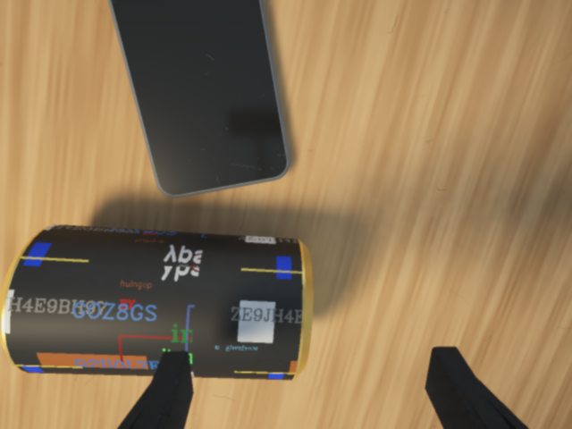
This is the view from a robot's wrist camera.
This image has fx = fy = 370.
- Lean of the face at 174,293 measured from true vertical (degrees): 57 degrees
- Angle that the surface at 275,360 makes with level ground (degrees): 14 degrees
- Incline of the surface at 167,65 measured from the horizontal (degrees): 0 degrees
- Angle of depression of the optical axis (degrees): 76 degrees
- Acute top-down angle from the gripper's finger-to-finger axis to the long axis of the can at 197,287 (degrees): 5 degrees
